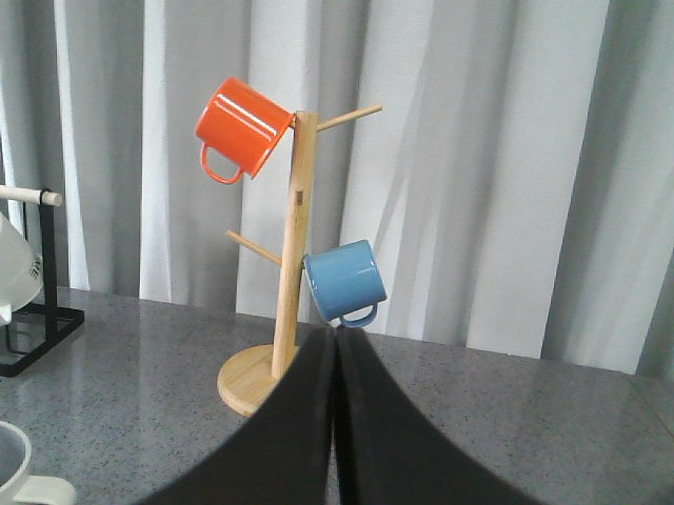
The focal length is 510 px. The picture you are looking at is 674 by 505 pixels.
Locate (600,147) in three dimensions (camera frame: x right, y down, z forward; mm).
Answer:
(299, -108, 597)

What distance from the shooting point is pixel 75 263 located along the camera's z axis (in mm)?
725

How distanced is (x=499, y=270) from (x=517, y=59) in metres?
0.248

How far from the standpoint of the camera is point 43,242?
21.88 inches

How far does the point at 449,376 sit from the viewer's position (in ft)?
2.010

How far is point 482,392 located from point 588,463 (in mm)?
126

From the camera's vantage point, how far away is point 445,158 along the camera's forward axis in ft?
2.025

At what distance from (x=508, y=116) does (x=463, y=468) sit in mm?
580

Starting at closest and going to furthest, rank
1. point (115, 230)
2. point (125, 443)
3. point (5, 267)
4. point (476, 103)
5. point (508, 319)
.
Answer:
point (125, 443), point (5, 267), point (476, 103), point (508, 319), point (115, 230)

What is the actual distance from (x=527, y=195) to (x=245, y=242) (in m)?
0.330

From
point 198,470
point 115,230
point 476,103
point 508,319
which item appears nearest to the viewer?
point 198,470

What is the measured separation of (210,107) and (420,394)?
1.222 feet

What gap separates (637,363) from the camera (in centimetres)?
67.1

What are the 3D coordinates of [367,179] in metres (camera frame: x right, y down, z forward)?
(0.032, -0.077, 0.637)

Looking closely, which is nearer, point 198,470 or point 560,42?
point 198,470

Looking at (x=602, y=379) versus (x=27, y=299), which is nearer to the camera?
(x=27, y=299)

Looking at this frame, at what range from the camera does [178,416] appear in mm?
496

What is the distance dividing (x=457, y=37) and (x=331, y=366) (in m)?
0.558

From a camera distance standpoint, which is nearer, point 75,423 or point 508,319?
point 75,423

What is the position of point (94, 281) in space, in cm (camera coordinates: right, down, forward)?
(-34.7, 5.6, 73.0)

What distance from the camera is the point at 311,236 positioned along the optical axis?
2.284 ft

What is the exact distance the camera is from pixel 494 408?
0.562m

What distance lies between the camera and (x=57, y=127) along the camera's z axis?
2.277 feet
